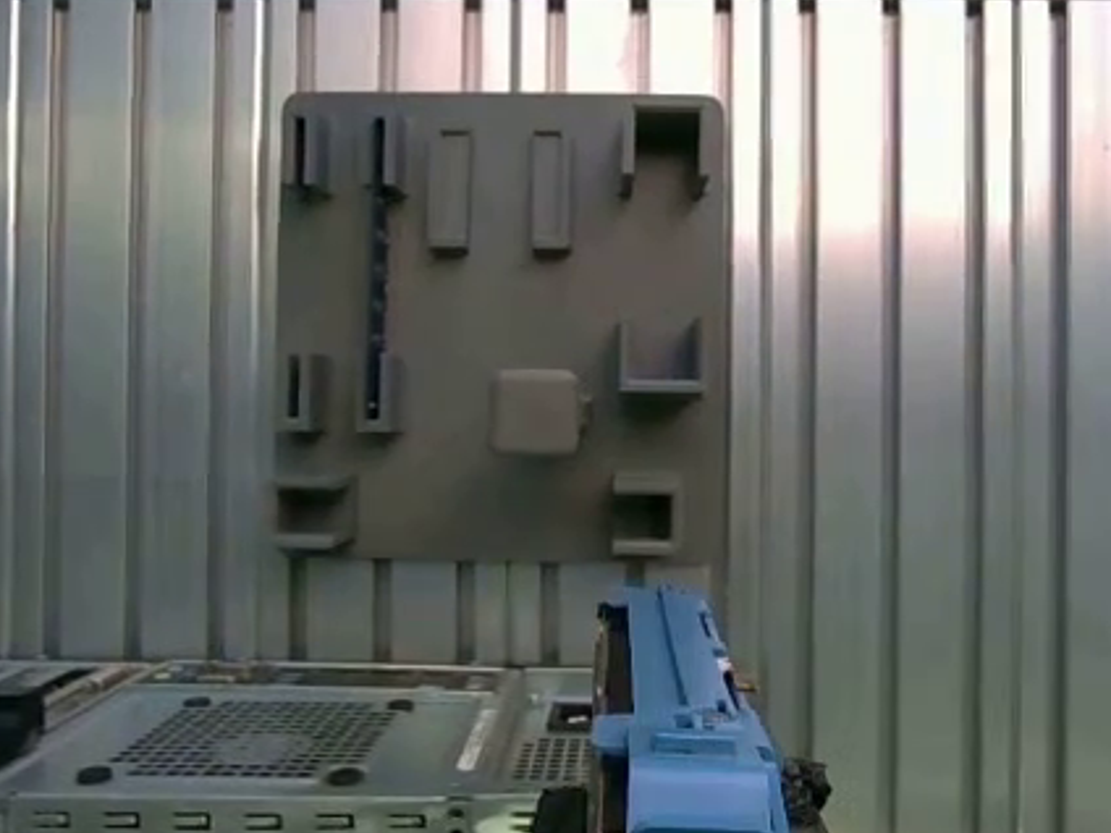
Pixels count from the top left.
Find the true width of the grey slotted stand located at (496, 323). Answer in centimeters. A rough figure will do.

21 cm.

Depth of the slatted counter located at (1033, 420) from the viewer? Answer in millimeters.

486 mm.

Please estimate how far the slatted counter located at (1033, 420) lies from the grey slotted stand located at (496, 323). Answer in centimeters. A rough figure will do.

26 cm.

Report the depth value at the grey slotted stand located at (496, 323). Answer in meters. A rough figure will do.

0.48 m.

